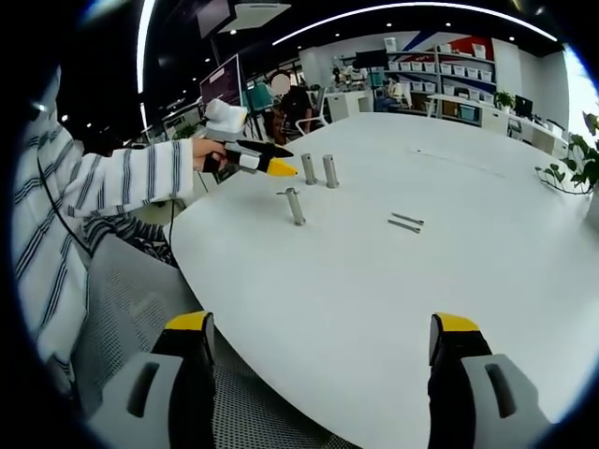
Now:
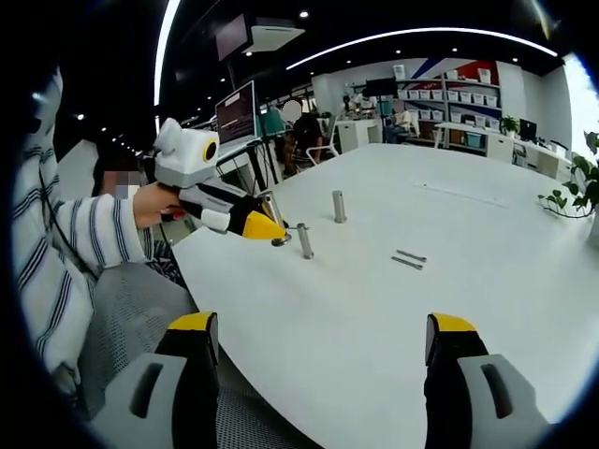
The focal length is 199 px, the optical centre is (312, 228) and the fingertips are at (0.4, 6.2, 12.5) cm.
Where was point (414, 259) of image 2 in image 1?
[411, 222]
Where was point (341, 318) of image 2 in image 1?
[336, 284]
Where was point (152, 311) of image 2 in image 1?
[147, 297]
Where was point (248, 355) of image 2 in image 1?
[243, 329]
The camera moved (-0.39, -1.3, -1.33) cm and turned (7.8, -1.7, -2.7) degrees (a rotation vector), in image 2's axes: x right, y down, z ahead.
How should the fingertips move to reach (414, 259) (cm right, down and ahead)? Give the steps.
Match in image 1: (411, 222)
Lens distortion: small
Corrected for the turn = (411, 222) rotated by (-7.8, 1.7, 2.7) degrees = (419, 254)
Disparity in x = 419 - 414 = 5 px, too small to triangulate
Depth by eye ≈ 27.6 cm
Right of the camera ≈ 15.9 cm
Down from the camera ≈ 4.7 cm
Offset = (right, down, depth) - fingertips = (15.9, 4.7, 27.6) - (0.4, 6.2, 12.5) = (15.5, -1.5, 15.1) cm
Between the fingers? no
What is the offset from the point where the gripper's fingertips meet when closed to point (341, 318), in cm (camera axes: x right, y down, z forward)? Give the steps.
Match in image 1: (336, 284)
Lens distortion: small
Corrected for the turn = (336, 284) rotated by (-7.8, 1.7, 2.7) degrees = (340, 316)
Disparity in y = 316 - 318 = -2 px, too small to triangulate
Depth by eye ≈ 22.2 cm
Right of the camera ≈ 3.5 cm
Down from the camera ≈ 10.9 cm
Offset = (right, down, depth) - fingertips = (3.5, 10.9, 22.2) - (0.4, 6.2, 12.5) = (3.1, 4.7, 9.7) cm
Between the fingers? no
